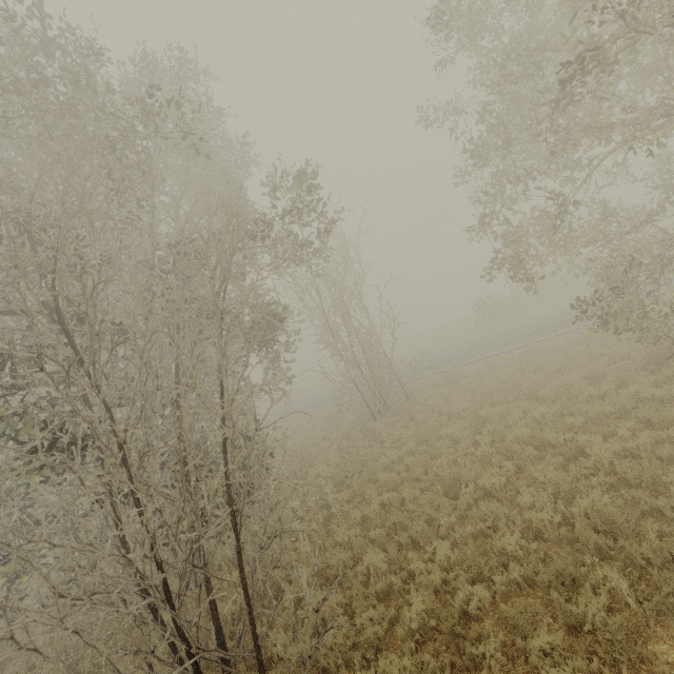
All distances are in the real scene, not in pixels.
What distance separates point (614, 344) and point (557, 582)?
1022 cm

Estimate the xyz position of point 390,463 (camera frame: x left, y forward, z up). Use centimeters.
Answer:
(-182, 1151, -433)

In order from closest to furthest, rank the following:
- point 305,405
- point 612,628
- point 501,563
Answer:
1. point 612,628
2. point 501,563
3. point 305,405

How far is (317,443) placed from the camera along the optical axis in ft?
57.3

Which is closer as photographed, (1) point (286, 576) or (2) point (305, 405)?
(1) point (286, 576)

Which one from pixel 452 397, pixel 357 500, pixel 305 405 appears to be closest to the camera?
pixel 357 500

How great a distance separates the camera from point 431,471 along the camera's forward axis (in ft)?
33.7

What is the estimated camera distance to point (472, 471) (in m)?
9.16

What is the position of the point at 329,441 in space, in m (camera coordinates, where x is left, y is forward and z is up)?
(0.41, 17.33, -5.39)

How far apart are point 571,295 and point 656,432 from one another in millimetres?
21855

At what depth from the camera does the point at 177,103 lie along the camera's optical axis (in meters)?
7.64

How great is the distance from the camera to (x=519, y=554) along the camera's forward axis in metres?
5.83

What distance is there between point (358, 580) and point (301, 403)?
2644 cm

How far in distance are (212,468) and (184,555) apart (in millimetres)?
3084

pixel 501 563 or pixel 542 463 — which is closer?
pixel 501 563

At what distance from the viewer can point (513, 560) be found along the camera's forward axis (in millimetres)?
6188

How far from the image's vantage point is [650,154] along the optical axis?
6.93 metres

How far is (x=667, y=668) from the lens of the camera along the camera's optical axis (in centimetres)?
376

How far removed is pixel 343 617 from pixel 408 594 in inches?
51.1

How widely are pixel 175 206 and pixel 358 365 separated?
35.2 feet

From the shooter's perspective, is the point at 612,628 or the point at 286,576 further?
the point at 286,576

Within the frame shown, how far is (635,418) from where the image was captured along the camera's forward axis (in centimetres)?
843

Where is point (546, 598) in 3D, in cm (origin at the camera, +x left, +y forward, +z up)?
(-318, 513, -398)
